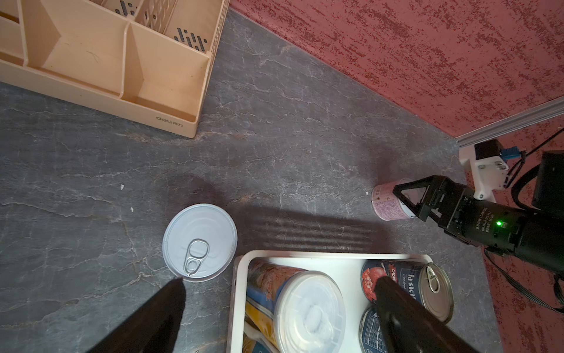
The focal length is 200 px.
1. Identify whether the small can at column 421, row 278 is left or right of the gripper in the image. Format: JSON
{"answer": "right"}
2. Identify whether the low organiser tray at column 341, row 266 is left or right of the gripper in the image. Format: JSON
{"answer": "right"}
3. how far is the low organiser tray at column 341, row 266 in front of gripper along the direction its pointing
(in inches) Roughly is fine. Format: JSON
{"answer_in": 7}
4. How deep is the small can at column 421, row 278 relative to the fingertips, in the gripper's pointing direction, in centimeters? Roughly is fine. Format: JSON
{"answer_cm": 12}
